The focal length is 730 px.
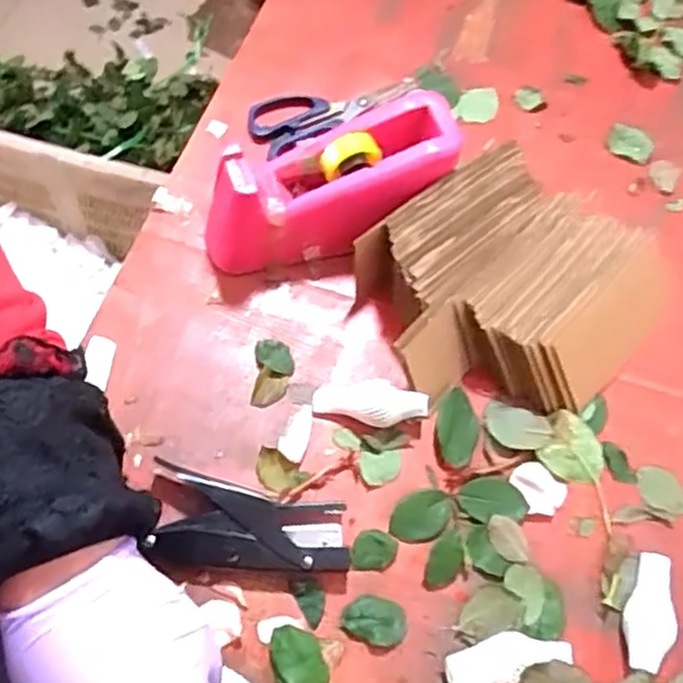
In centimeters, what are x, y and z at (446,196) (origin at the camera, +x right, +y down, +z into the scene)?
(7.8, -11.2, 56.8)

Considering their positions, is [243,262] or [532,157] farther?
[532,157]

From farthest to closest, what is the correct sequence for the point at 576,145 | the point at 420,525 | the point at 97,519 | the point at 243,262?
the point at 576,145, the point at 243,262, the point at 420,525, the point at 97,519

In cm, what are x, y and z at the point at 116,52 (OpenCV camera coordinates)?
(-51.2, -65.6, 158.1)

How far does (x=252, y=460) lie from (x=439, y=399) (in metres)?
0.15

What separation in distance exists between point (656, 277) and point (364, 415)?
26.5 centimetres

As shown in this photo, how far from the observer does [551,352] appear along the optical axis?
0.56 metres

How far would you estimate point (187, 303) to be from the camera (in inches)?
23.21

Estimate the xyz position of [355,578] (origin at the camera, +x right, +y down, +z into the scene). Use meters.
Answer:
(0.007, 0.169, 0.529)

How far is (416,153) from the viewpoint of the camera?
22.20 inches

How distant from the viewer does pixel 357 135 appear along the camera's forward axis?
558mm

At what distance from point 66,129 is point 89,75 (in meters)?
0.29

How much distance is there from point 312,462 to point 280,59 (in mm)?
427

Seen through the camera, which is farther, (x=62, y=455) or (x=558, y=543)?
(x=558, y=543)

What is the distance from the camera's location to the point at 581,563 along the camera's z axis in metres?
0.55

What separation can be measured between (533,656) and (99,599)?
31.4 cm

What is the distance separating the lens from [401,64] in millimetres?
723

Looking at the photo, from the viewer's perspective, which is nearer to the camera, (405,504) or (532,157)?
(405,504)

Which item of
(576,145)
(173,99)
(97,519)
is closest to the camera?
(97,519)

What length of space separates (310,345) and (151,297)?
137 mm

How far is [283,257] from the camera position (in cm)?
60.2

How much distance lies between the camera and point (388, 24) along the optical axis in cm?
76.3

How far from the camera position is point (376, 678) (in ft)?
1.65
